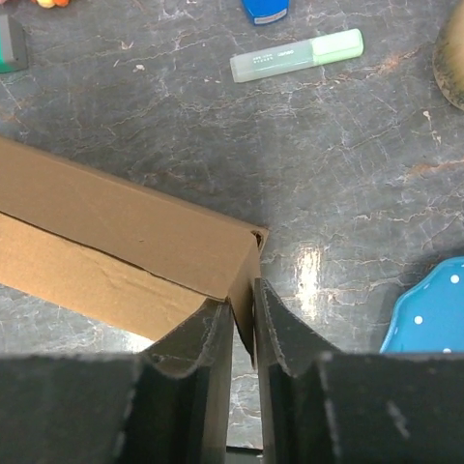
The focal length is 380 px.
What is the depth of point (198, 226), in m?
0.160
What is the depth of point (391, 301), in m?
0.345
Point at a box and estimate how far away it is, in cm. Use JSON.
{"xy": [130, 256], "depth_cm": 15.5}
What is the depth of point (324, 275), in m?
0.347
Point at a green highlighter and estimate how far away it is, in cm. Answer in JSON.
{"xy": [341, 45], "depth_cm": 32.5}
